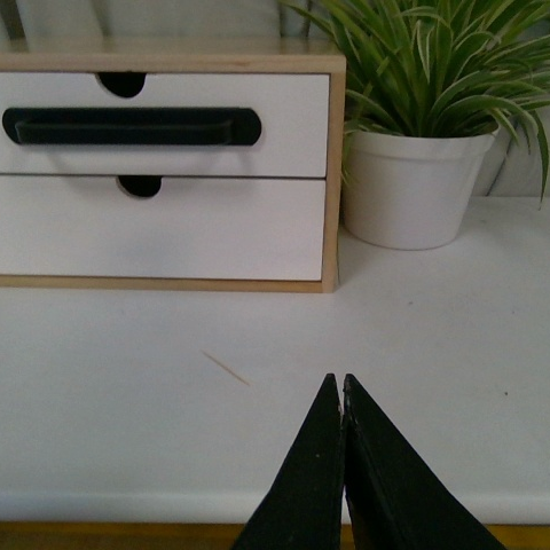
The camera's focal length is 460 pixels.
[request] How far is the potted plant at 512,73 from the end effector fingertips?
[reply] The potted plant at 512,73 sits 444 millimeters from the gripper's fingertips.
